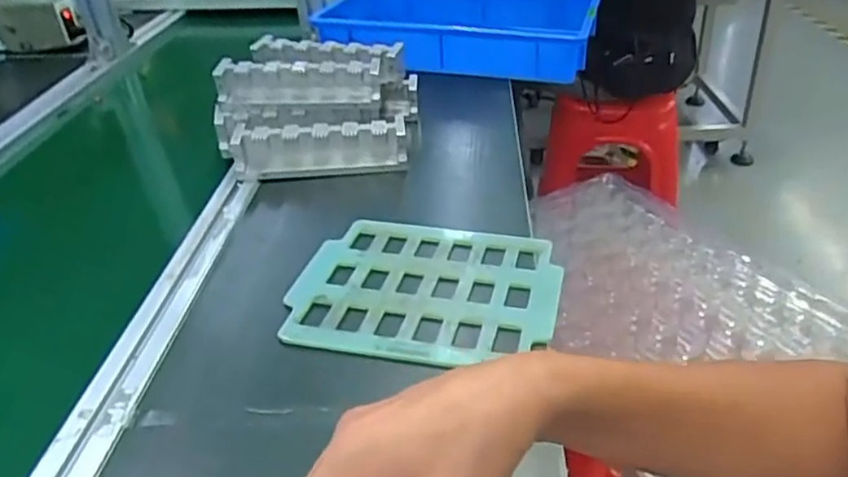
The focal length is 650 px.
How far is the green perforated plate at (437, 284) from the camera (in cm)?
56.5
